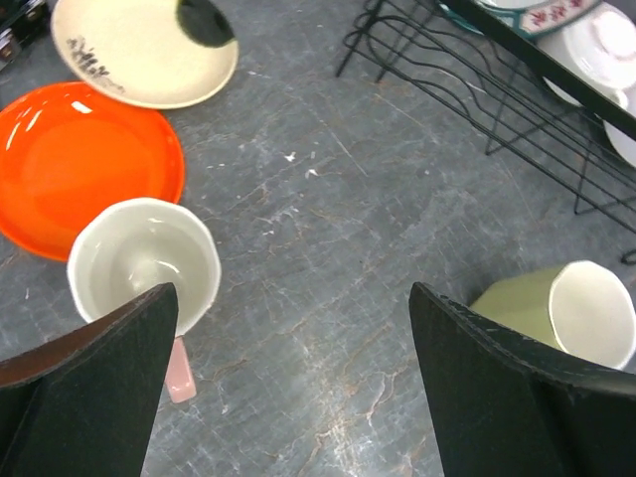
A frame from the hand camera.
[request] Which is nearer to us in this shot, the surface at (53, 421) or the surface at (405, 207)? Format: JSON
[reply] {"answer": "surface at (53, 421)"}
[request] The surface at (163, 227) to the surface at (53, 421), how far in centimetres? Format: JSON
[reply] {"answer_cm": 19.4}
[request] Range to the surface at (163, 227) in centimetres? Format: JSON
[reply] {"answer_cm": 25.5}
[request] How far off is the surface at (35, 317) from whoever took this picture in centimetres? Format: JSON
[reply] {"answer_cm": 31.0}
